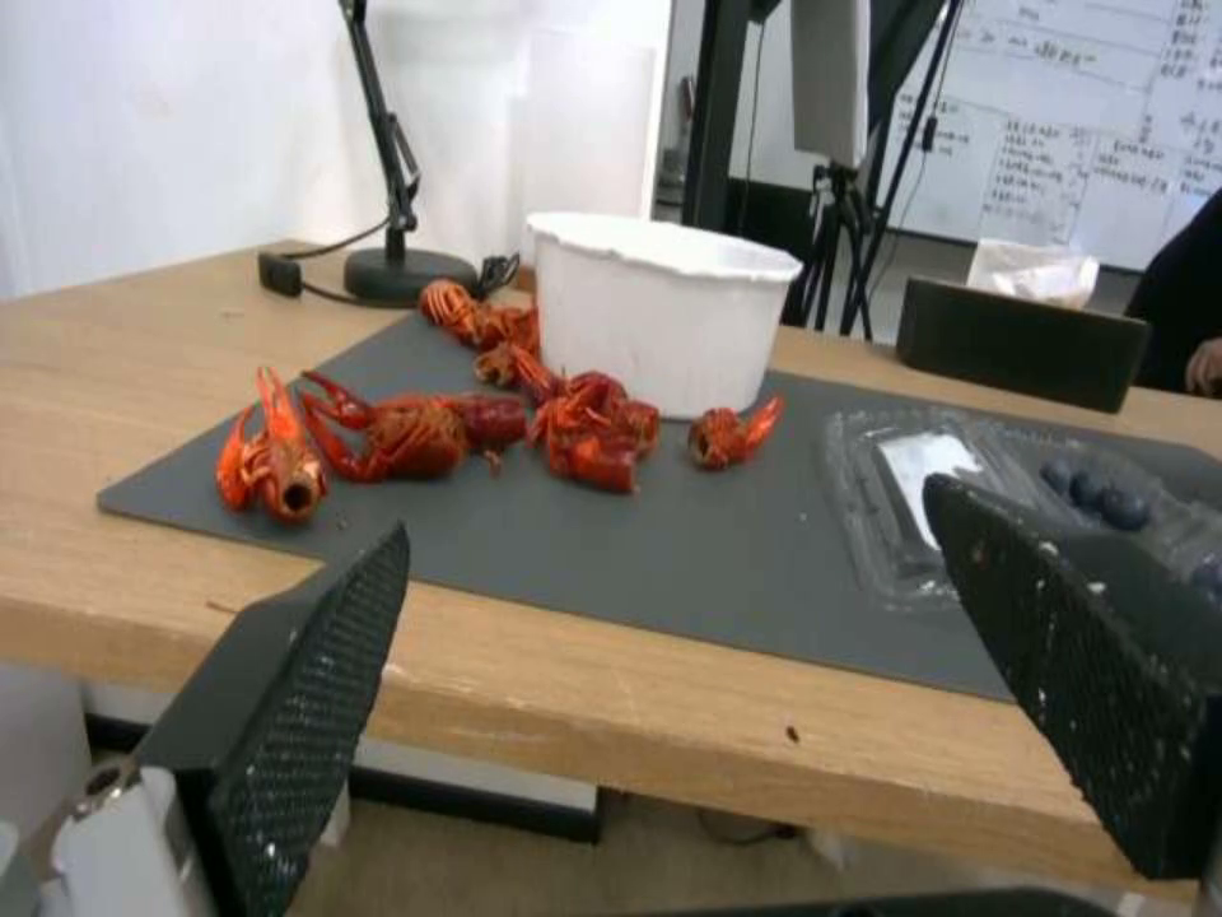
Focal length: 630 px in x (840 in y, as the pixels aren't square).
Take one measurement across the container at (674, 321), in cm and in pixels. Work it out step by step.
Real span ≈ 18.0 cm
Edges: (537, 291), (772, 343)
Span in the image = sqrt((772 - 537)^2 + (343 - 291)^2) = 241 px
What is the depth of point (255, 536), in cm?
28.0
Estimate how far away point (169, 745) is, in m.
0.069
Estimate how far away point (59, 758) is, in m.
1.089
